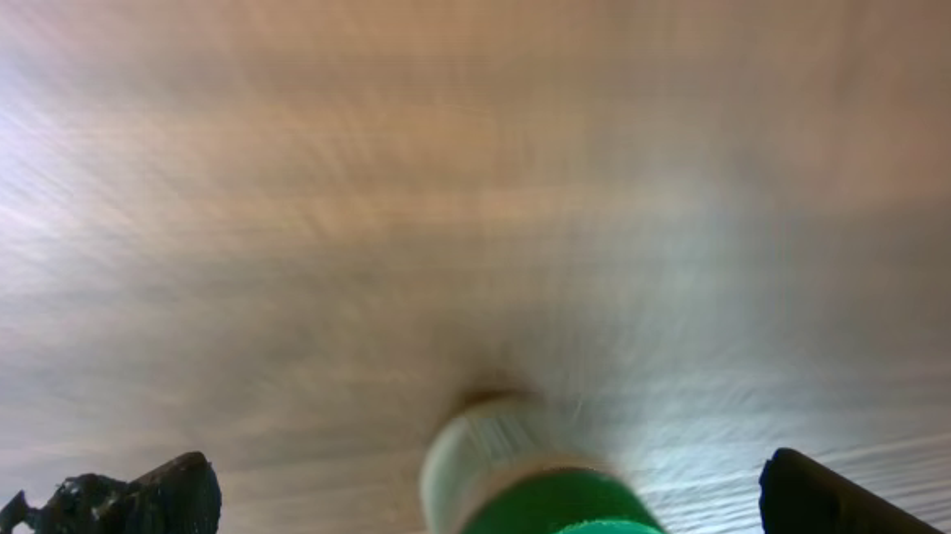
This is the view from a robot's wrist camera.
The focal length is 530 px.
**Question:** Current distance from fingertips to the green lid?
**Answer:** 4.6 centimeters

